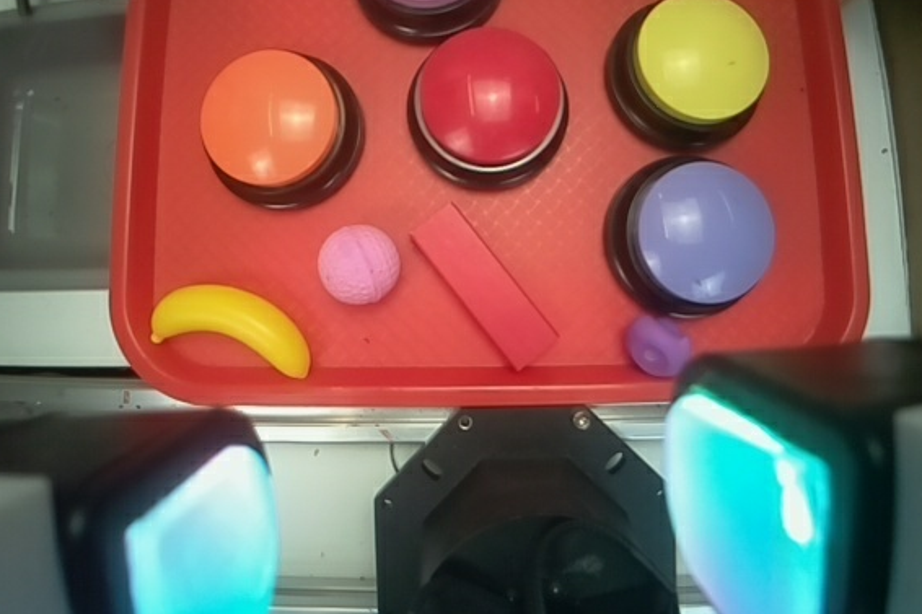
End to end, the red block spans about 9.3 cm.
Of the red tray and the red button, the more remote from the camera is the red tray.
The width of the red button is 8.0 cm.
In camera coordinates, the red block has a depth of 28.1 cm.
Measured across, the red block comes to 2.9 cm.
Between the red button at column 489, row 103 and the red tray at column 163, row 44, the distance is 20.0 cm.
